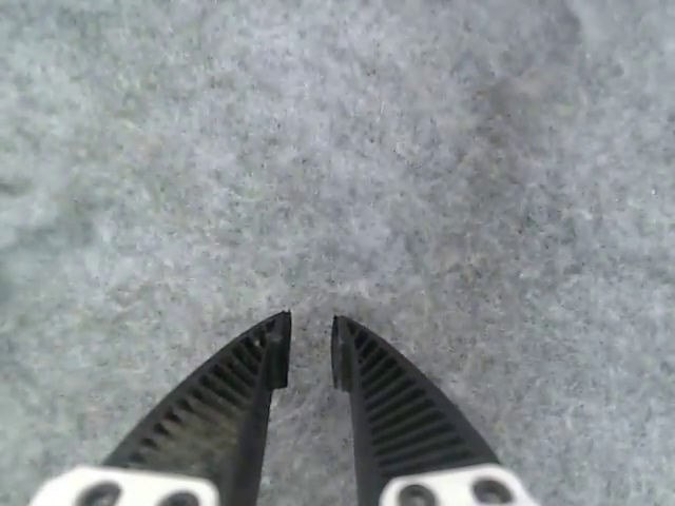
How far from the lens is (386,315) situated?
0.138 meters

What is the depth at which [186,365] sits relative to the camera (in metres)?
0.129

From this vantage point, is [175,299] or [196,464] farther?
[175,299]

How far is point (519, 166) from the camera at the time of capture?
0.146 metres

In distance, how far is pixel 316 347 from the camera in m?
0.134

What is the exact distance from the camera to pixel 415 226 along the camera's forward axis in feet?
0.461

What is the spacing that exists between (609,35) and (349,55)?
8.5cm

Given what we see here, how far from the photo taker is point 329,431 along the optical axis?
0.435ft

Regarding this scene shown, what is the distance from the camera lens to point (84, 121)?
5.11 inches

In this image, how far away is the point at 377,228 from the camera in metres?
0.139

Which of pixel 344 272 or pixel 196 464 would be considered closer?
pixel 196 464

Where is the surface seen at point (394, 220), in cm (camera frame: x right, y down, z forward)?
(1.4, -1.0, 14.0)

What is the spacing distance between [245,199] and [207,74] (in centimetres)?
3.7

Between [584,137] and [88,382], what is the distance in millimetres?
161

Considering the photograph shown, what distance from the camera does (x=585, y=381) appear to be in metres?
0.145

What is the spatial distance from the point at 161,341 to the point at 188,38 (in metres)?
0.085

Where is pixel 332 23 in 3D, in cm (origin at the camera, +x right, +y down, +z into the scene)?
(-0.4, -6.8, 14.2)

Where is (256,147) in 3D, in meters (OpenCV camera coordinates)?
(-0.026, -0.031, 0.136)

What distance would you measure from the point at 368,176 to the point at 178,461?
0.090 metres

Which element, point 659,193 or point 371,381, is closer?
point 371,381

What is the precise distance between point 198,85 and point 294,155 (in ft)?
0.108
